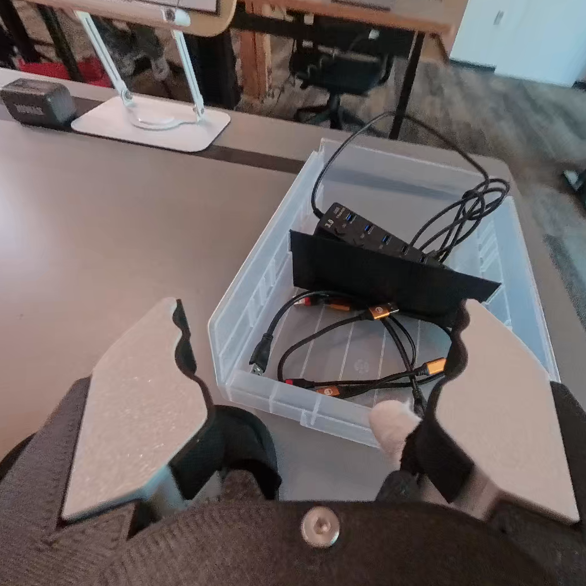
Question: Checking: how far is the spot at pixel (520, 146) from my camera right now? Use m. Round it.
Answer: Around 2.4 m.

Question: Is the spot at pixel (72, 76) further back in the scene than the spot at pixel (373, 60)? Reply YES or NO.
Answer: NO.

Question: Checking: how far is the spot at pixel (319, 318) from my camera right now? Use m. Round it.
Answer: Looks like 0.3 m.

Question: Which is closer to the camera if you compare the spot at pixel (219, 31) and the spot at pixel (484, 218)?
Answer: The spot at pixel (484, 218) is nearer.

